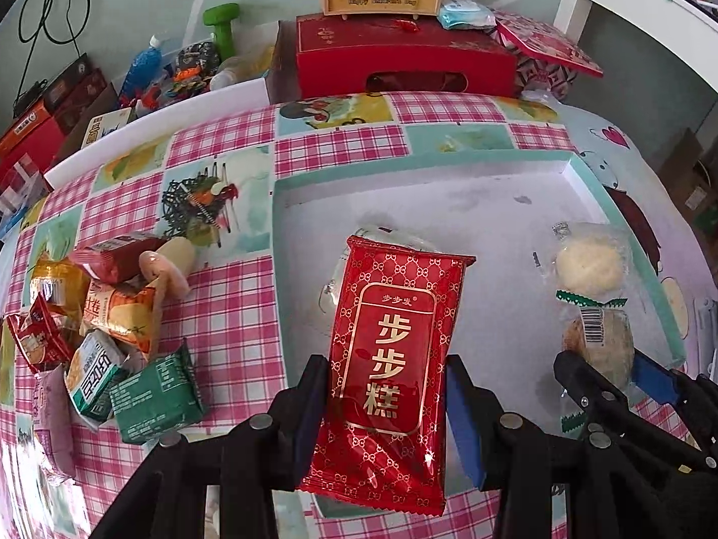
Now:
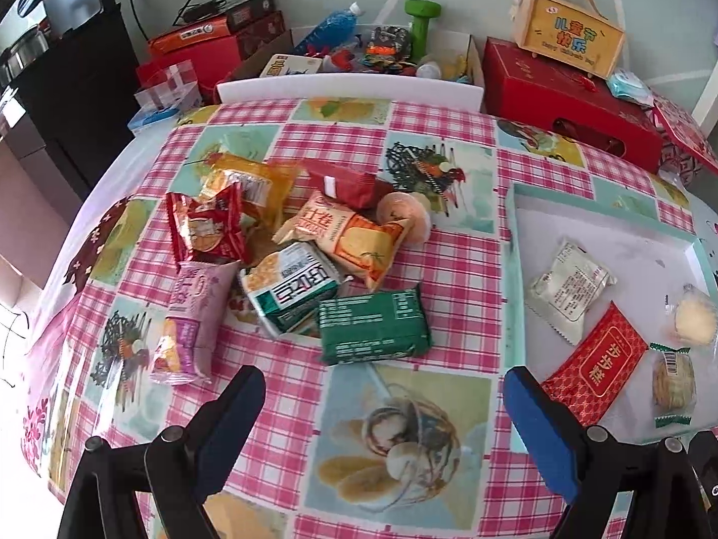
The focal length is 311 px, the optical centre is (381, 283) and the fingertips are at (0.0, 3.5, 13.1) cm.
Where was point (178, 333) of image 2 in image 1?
[41, 443]
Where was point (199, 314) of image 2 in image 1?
[46, 423]
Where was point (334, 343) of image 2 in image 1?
[125, 428]
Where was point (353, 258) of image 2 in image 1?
[123, 337]
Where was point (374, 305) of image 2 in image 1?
[144, 382]
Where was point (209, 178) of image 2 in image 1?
[33, 288]
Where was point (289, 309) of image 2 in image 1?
[95, 402]
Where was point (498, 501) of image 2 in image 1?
out of view
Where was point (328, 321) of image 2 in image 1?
[117, 407]
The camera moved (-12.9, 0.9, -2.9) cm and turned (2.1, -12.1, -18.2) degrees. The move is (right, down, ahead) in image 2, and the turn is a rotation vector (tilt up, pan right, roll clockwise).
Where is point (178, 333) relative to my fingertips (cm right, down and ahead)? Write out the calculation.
Same point in image 1: (41, 443)
Lens distortion: too large to triangulate
Estimated depth ≈ 18.4 cm
Right of the camera ≈ -14.4 cm
Down from the camera ≈ 3.5 cm
From the fingertips = (right, down, depth) − fingertips = (-14.4, 3.5, 18.4) − (0.0, 3.5, 13.1) = (-14.4, 0.0, 5.3) cm
Between the fingers? no
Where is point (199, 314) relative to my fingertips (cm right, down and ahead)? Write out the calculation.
Same point in image 1: (46, 423)
Lens distortion: too large to triangulate
Estimated depth ≈ 19.3 cm
Right of the camera ≈ -13.0 cm
Down from the camera ≈ 2.2 cm
From the fingertips = (right, down, depth) − fingertips = (-13.0, 2.2, 19.3) − (0.0, 3.5, 13.1) = (-13.0, -1.3, 6.2) cm
Between the fingers? no
